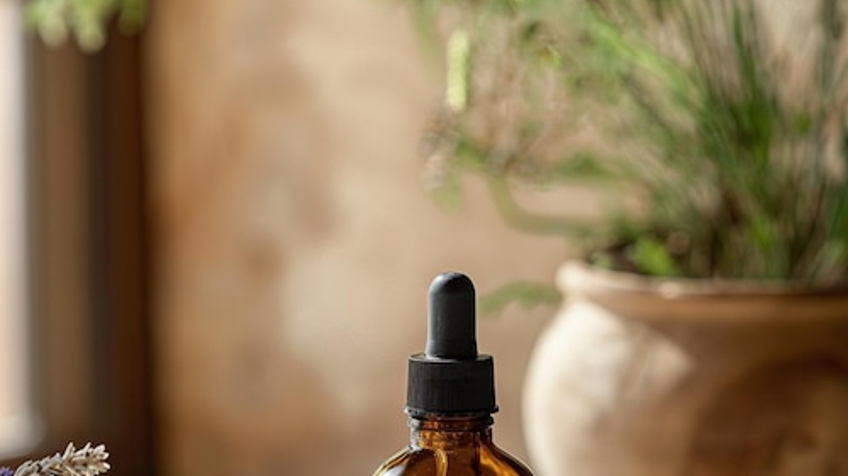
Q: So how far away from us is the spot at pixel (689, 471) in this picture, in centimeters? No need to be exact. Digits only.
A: 105
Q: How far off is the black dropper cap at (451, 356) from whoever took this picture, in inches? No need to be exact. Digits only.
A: 32
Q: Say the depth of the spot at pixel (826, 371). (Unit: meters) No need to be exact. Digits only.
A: 1.05
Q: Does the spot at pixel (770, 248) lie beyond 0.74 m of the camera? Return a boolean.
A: true
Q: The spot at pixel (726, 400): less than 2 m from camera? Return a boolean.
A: true
